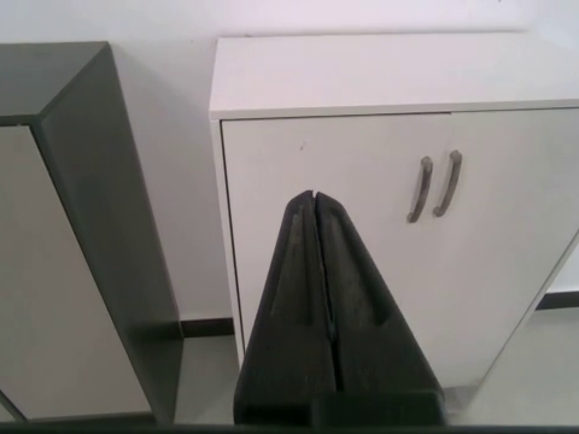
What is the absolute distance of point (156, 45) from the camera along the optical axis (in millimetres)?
586

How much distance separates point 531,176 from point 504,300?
0.244 m

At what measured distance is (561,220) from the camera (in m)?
0.521

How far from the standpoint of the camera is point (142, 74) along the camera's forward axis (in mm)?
611

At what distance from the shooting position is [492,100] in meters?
0.402

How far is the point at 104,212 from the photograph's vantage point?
52.5 cm

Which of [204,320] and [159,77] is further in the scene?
[204,320]

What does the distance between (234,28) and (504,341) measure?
69.0 centimetres

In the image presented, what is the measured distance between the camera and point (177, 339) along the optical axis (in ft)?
3.125

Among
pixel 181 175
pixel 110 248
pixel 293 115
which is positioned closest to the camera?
pixel 293 115

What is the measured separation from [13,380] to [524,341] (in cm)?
113.3

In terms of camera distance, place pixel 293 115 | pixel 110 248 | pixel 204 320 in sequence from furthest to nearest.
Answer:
1. pixel 204 320
2. pixel 110 248
3. pixel 293 115

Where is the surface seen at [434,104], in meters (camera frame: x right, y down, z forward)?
(0.142, -0.111, 0.394)

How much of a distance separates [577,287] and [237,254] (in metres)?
1.098

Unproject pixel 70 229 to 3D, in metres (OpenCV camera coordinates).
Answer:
(-0.247, 0.014, 0.440)

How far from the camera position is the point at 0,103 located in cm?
37.8

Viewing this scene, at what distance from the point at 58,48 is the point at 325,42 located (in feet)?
1.205

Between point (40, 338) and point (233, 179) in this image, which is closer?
point (233, 179)

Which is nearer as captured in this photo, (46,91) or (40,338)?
(46,91)

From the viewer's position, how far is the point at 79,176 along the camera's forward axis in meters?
0.451

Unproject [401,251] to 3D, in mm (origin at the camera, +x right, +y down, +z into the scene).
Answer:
(144, 45, 523)

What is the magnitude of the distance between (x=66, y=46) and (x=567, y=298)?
1.313 meters

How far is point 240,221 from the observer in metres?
0.453
